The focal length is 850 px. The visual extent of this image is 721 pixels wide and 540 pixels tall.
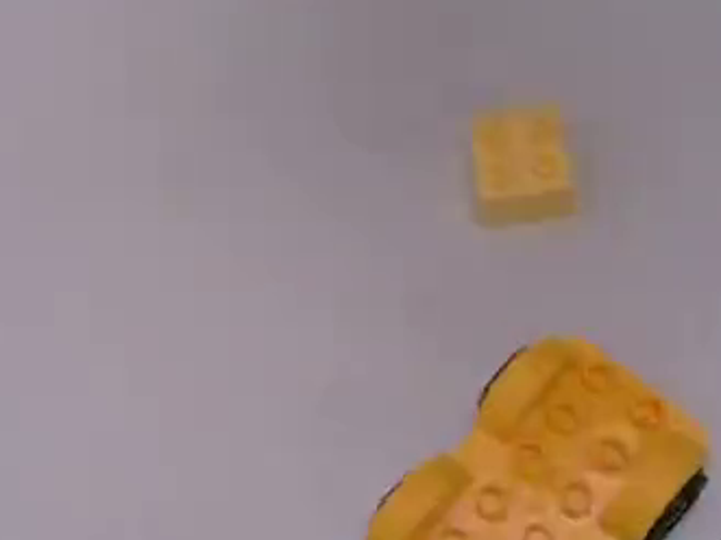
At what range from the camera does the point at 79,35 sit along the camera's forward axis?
407mm

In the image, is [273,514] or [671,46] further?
[671,46]

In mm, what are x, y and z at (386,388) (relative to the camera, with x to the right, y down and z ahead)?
(8, 39, 287)

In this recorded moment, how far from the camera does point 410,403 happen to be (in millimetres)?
283

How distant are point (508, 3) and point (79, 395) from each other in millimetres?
235

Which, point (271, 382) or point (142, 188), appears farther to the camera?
point (142, 188)

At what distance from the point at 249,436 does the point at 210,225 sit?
89 millimetres

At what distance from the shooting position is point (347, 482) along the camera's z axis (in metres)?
0.275

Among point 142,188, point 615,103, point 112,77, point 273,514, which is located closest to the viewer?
point 273,514

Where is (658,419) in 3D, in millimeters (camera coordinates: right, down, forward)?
(82, 41, 239)

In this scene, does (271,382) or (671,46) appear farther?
(671,46)

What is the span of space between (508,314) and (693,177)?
83mm

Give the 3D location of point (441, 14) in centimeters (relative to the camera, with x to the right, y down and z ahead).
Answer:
(3.4, -11.0, 36.3)

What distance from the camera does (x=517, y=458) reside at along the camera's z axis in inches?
9.54

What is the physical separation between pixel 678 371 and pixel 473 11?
0.174 meters

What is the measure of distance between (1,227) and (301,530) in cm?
19.0

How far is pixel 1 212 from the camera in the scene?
362 mm

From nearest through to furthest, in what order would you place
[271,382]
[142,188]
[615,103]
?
1. [271,382]
2. [615,103]
3. [142,188]

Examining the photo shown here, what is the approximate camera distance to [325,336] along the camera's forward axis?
301 millimetres

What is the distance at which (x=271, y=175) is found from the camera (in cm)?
34.0

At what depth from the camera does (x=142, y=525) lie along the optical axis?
0.282 meters

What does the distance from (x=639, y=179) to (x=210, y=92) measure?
0.183 metres

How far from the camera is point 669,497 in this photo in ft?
0.754
